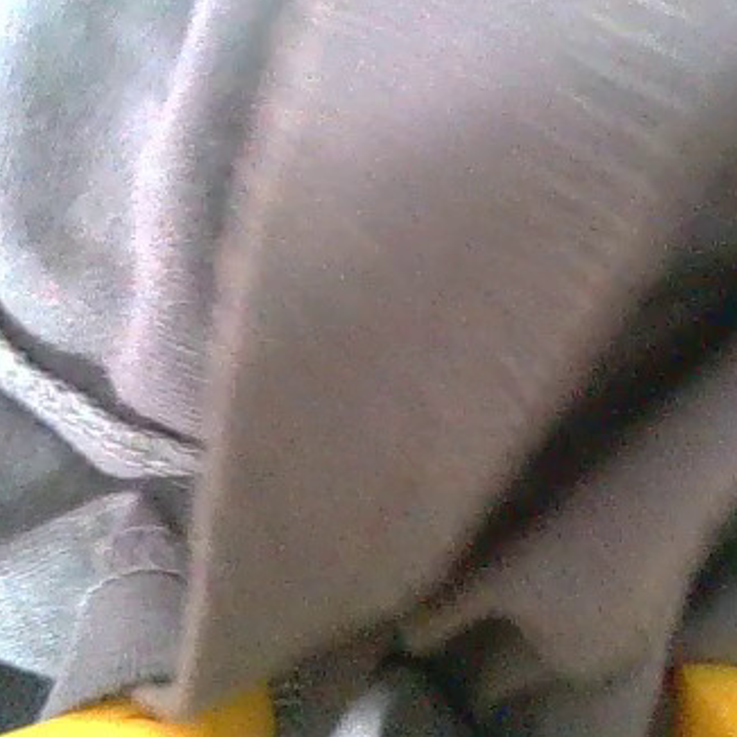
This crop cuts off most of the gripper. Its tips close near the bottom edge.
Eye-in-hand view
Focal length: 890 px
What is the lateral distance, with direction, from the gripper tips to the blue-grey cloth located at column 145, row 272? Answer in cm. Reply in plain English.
Roughly 3.8 centimeters left for the blue-grey cloth located at column 145, row 272.
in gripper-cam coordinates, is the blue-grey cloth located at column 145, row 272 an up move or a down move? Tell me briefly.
Up in the wrist-cam view.
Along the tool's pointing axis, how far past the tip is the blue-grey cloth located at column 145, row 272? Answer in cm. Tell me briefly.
Something like 3.0 centimeters.
